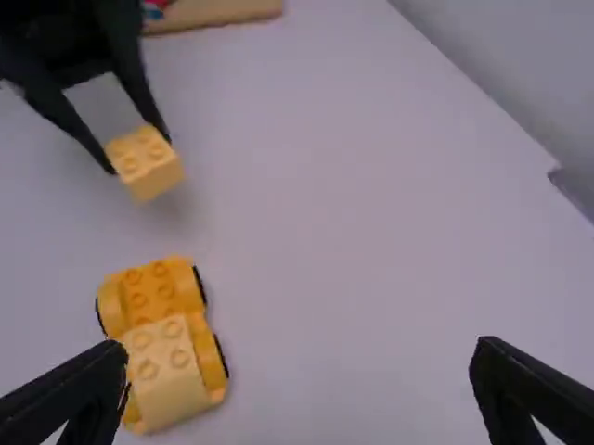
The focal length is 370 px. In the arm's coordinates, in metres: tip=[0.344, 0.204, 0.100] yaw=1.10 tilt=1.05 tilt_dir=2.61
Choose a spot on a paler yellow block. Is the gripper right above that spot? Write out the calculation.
Paler yellow block: at (145, 161)
Spot straight below the gripper: (274, 420)
Gap right in the image ≈ -0.080 m
Gap up in the image ≈ 0.121 m
Image right, in the arm's axes = (cos(yaw), sin(yaw)) = (cos(1.10), sin(1.10)) = (0.454, 0.891)
Image up, in the arm's axes = (-sin(yaw), cos(yaw)) = (-0.891, 0.454)
Move = gap right × image right + gap up × image up = -0.080 × (0.454, 0.891) + 0.121 × (-0.891, 0.454) = (-0.144, -0.016) m
Target = tip + move = (0.344, 0.204) + (-0.144, -0.016) = (0.200, 0.188) m
Distance to move = √((-0.144)² + (-0.016)²) = 0.145 m
Lined up (within 0.02 m)? 0.145 ≥ 0.02, so no
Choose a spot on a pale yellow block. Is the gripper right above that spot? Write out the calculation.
Pale yellow block: at (163, 373)
Spot straight below the gripper: (274, 420)
Gap right in the image ≈ -0.058 m
Gap up in the image ≈ 0.017 m
Image right, in the arm's axes = (cos(yaw), sin(yaw)) = (cos(1.10), sin(1.10)) = (0.454, 0.891)
Image up, in the arm's axes = (-sin(yaw), cos(yaw)) = (-0.891, 0.454)
Move = gap right × image right + gap up × image up = -0.058 × (0.454, 0.891) + 0.017 × (-0.891, 0.454) = (-0.041, -0.044) m
Target = tip + move = (0.344, 0.204) + (-0.041, -0.044) = (0.303, 0.160) m
Distance to move = √((-0.041)² + (-0.044)²) = 0.060 m
Lined up (within 0.02 m)? 0.060 ≥ 0.02, so no
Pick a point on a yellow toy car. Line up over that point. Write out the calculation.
Yellow toy car: at (149, 305)
Spot straight below the gripper: (274, 420)
Gap right in the image ≈ -0.078 m
Gap up in the image ≈ 0.059 m
Image right, in the arm's axes = (cos(yaw), sin(yaw)) = (cos(1.10), sin(1.10)) = (0.454, 0.891)
Image up, in the arm's axes = (-sin(yaw), cos(yaw)) = (-0.891, 0.454)
Move = gap right × image right + gap up × image up = -0.078 × (0.454, 0.891) + 0.059 × (-0.891, 0.454) = (-0.088, -0.043) m
Target = tip + move = (0.344, 0.204) + (-0.088, -0.043) = (0.256, 0.161) m
Distance to move = √((-0.088)² + (-0.043)²) = 0.098 m
Already lined up (within 0.02 m)? 0.098 ≥ 0.02, so no
